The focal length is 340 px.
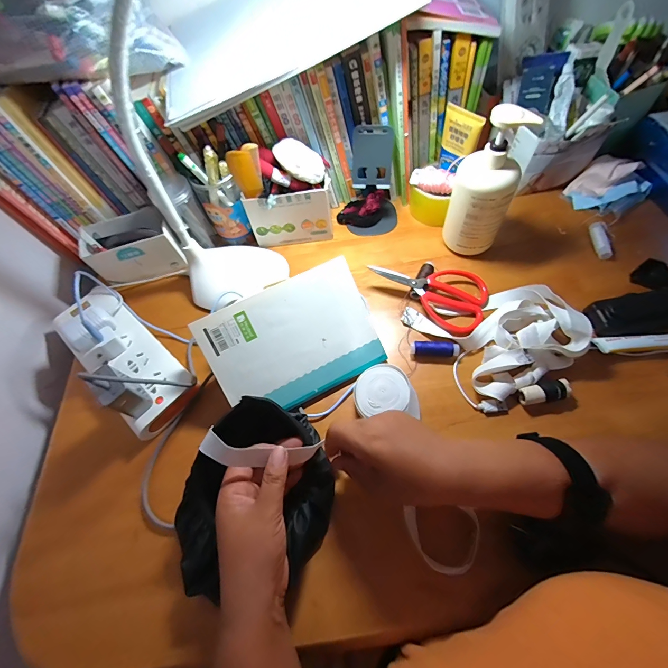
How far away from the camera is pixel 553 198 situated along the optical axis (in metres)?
0.519

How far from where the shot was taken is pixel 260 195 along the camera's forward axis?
472 mm

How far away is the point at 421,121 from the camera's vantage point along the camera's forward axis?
19.14 inches

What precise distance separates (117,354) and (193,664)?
0.336 meters

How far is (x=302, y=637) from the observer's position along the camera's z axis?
303 millimetres

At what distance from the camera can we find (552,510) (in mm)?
275

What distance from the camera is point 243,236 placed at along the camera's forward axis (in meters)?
0.544

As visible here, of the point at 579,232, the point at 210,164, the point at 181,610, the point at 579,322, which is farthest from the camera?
the point at 579,232

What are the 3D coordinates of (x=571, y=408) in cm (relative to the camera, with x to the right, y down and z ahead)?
(26.9, 8.5, 38.1)

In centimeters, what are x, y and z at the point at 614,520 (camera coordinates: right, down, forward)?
(23.6, 15.7, 28.2)

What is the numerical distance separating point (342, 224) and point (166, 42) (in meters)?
0.311

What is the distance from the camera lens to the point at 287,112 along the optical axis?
0.450 meters

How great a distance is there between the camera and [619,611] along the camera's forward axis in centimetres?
21.1

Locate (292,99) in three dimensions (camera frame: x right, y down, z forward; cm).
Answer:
(-5.4, -30.3, 43.3)

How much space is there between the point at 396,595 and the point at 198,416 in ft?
0.951

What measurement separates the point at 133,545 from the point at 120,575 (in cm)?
2.8

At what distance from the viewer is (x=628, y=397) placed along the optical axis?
0.385m

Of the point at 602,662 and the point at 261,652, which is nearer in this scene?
the point at 602,662

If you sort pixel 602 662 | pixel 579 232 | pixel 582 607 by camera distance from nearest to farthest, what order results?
1. pixel 602 662
2. pixel 582 607
3. pixel 579 232

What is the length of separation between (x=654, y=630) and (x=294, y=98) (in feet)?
1.904

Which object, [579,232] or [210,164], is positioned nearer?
[210,164]

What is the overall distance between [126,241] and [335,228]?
310 millimetres

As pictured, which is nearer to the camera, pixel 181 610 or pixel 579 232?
pixel 181 610
